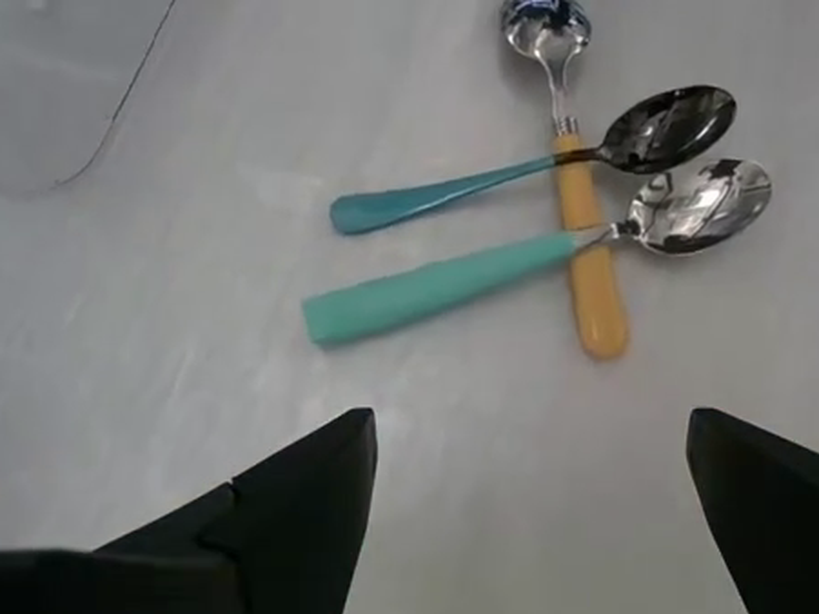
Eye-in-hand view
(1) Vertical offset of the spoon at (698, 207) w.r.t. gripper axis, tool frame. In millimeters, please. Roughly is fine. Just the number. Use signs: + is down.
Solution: -21
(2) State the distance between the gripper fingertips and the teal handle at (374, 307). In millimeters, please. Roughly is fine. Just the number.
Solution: 139
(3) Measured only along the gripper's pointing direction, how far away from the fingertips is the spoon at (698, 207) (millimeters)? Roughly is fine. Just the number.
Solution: 150
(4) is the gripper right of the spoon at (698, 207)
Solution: No
